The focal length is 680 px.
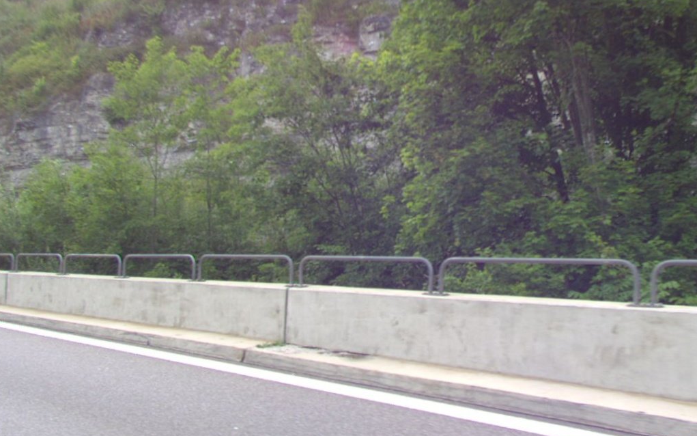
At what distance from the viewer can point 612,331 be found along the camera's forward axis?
5.70m

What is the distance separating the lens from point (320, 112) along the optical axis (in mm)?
19931

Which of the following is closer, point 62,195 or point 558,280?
point 558,280

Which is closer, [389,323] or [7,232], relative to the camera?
[389,323]

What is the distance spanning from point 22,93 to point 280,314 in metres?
55.2

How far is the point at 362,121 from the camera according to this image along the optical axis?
19.4 metres

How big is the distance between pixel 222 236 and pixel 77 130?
91.3 ft

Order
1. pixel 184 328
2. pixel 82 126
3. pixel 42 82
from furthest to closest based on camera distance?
1. pixel 42 82
2. pixel 82 126
3. pixel 184 328

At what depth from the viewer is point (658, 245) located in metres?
11.6

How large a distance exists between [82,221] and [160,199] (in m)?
6.57

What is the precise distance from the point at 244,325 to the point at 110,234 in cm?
2385

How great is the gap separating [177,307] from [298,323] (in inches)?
112

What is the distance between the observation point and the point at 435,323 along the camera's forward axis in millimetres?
7070

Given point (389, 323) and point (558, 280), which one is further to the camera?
point (558, 280)

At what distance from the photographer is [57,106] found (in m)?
54.1

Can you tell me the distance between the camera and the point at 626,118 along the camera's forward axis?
19519mm

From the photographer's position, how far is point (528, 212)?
13.3 metres

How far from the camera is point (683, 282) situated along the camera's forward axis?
1196 cm

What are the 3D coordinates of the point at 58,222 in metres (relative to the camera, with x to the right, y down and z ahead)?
(-12.72, 0.22, 31.28)

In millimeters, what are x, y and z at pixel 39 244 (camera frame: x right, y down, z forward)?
(-12532, 1095, 29069)

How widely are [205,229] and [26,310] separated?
1547cm

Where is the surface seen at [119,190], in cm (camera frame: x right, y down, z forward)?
(-878, -101, 2718)

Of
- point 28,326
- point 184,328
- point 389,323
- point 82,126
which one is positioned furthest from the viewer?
point 82,126
